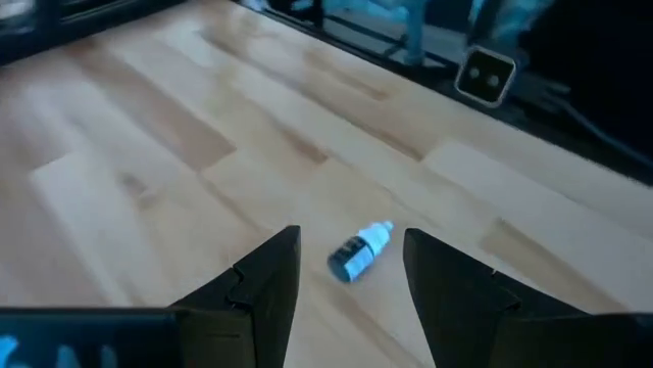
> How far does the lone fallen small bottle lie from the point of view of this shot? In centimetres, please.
21.5 cm
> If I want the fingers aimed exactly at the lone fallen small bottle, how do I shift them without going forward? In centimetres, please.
0.9 cm to the right; 5.7 cm down
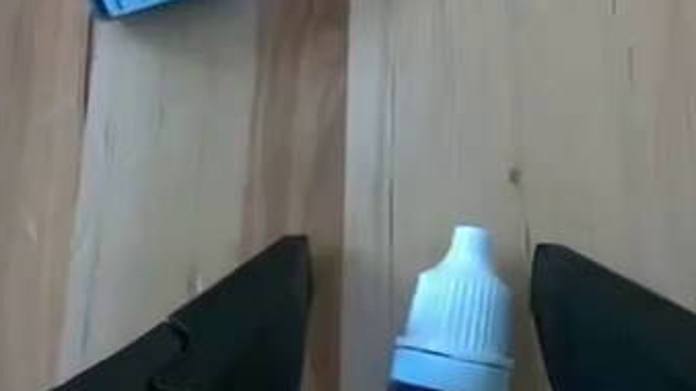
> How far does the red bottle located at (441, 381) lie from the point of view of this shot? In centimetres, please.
10.1 cm
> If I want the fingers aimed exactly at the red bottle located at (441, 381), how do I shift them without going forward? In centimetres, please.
0.1 cm to the right; 1.1 cm down
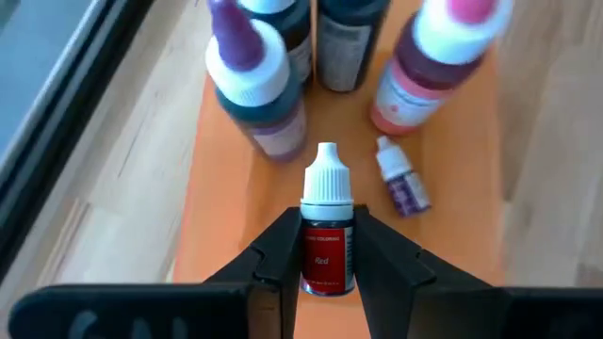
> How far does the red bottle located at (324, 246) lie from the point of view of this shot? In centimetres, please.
9.1 cm
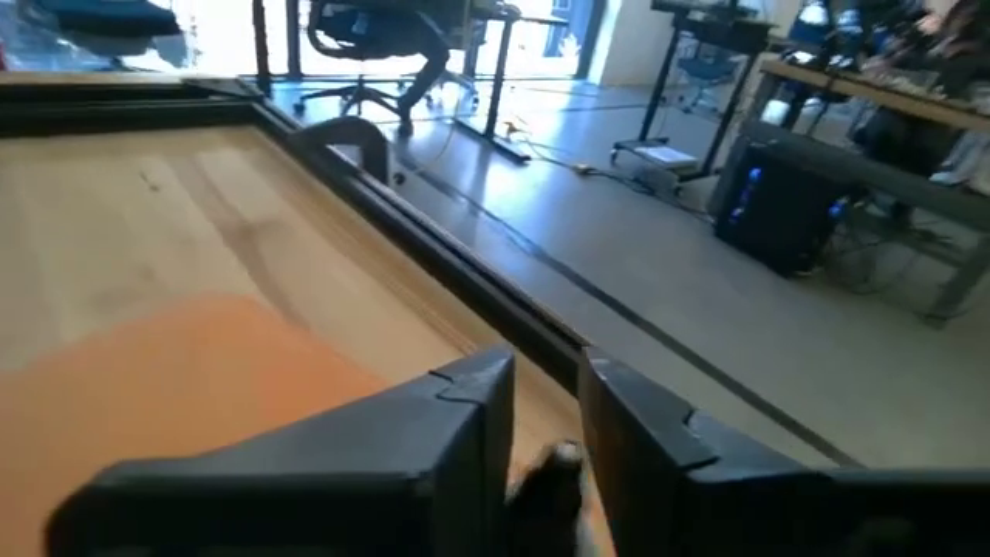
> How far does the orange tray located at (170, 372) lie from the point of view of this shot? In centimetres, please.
20.0 cm
